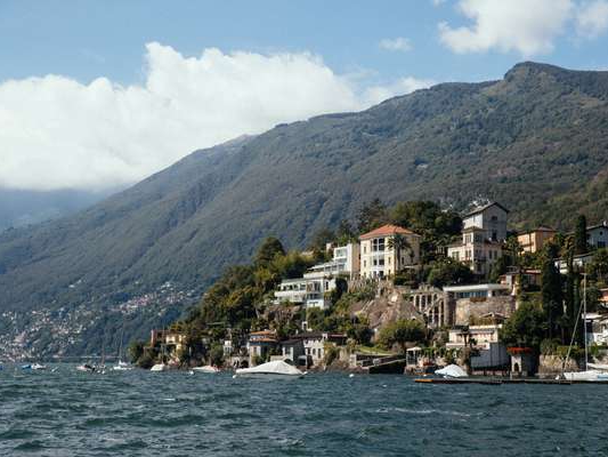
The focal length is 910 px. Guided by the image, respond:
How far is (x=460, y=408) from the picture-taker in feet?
202

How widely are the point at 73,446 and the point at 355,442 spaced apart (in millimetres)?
14162

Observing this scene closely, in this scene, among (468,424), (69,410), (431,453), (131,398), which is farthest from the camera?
(131,398)

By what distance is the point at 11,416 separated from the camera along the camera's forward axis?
58703 millimetres

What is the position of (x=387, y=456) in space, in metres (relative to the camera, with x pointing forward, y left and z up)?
(42.28, -3.89, -10.64)

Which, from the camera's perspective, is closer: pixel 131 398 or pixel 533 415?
pixel 533 415

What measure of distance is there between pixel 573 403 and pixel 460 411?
34.3ft

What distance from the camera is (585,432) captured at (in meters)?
49.5

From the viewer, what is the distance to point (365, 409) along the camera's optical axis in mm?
61468

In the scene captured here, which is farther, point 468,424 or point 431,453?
point 468,424

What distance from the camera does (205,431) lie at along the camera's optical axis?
50.8m

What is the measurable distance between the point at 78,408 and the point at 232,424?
1605 centimetres

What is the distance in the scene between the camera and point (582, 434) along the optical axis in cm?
4869

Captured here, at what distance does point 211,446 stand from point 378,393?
32.4 metres

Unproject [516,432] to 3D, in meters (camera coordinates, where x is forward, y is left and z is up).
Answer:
(49.56, -11.65, -11.19)

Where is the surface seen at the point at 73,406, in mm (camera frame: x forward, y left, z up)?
(66609, 16865, -12990)

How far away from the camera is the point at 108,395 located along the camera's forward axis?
78.3 m

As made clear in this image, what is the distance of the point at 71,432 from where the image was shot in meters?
50.6

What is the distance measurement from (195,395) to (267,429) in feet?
85.5

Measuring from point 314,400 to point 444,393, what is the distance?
37.8 feet

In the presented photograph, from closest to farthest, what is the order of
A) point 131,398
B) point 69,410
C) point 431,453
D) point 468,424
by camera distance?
point 431,453 → point 468,424 → point 69,410 → point 131,398

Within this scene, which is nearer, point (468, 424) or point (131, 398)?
point (468, 424)

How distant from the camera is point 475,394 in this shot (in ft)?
240
